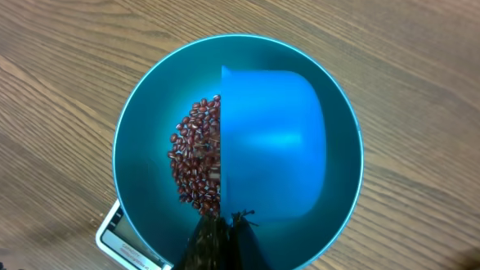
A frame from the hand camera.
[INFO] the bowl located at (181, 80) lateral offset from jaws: 1.6 in to the left.
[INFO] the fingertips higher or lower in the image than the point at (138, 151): Lower.
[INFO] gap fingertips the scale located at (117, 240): 7.9 in.
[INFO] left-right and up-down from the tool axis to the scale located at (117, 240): 4.3 in to the left; 5.0 in down.
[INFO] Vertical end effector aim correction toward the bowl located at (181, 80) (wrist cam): Up.
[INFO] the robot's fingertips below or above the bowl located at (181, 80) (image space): Below.
